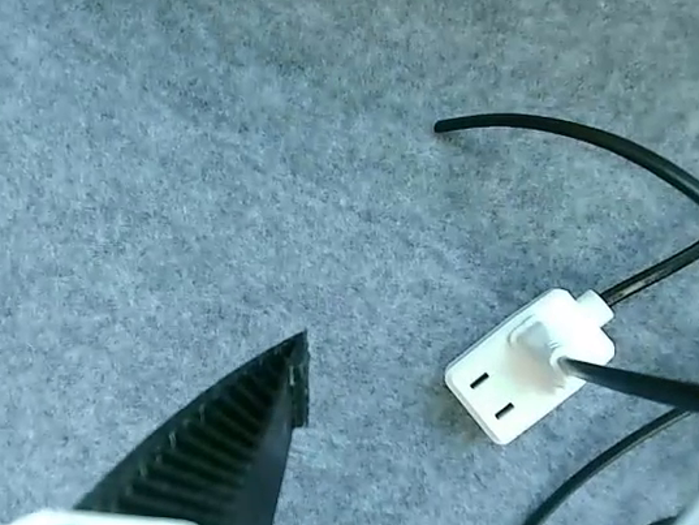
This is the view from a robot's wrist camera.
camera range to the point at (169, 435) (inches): 3.7
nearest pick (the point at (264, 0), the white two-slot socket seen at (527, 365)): white two-slot socket seen at (527, 365)
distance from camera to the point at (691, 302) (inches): 7.7
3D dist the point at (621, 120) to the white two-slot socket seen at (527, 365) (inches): 3.5
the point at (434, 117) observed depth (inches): 8.2
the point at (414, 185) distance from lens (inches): 8.3
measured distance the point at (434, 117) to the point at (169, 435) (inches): 6.0
